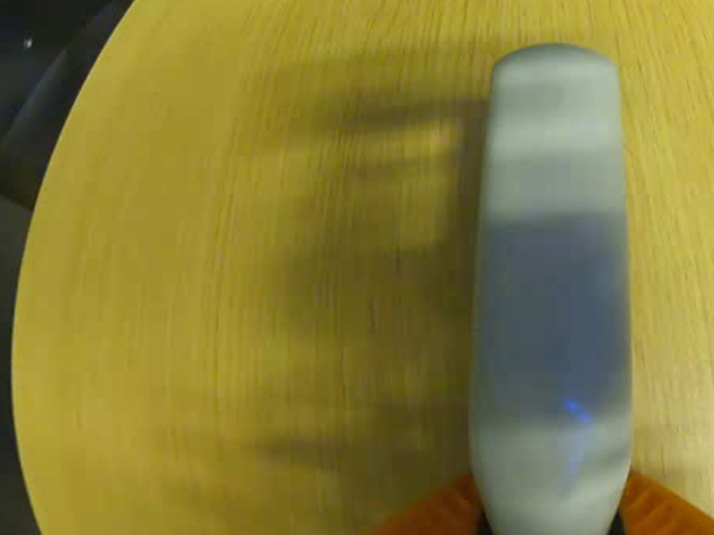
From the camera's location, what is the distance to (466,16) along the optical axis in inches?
8.65

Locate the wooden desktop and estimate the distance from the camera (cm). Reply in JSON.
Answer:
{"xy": [290, 296], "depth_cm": 21.3}

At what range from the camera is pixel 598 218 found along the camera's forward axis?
0.360 ft

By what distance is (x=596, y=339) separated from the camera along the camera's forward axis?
10.2 centimetres

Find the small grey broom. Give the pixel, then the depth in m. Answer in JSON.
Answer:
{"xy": [550, 296], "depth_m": 0.108}

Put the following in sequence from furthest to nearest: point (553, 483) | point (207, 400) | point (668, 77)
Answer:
point (207, 400), point (668, 77), point (553, 483)

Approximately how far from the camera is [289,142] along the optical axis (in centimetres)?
24.1

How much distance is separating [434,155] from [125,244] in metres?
0.19

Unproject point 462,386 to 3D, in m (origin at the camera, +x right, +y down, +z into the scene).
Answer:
(0.035, 0.047, 0.170)

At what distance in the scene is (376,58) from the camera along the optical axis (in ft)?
0.77

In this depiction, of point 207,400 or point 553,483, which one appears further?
point 207,400

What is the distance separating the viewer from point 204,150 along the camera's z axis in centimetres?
26.9

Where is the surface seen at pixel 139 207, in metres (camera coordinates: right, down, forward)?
(-0.132, -0.036, 0.283)

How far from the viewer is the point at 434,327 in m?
0.18

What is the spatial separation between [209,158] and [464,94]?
0.464 ft

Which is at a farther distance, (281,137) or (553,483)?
(281,137)

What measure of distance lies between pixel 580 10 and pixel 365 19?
0.12 metres

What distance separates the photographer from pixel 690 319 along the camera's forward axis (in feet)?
0.46
